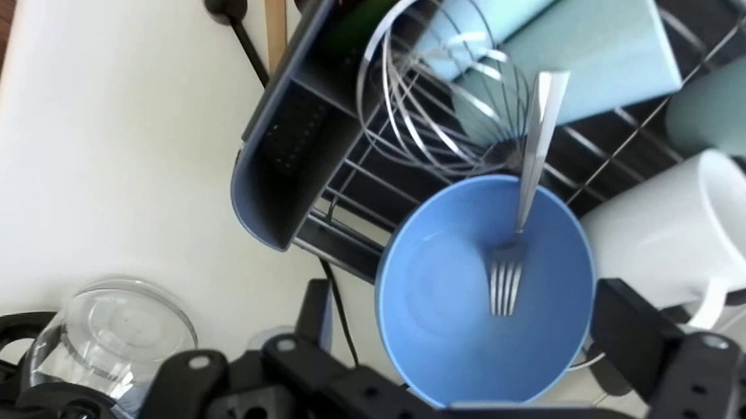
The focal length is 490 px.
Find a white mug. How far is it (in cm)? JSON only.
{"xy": [680, 226], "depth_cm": 32.3}
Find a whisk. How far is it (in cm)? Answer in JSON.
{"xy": [435, 99], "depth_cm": 37.3}
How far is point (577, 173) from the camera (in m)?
0.437
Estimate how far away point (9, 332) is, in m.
0.551
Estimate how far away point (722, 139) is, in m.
0.353
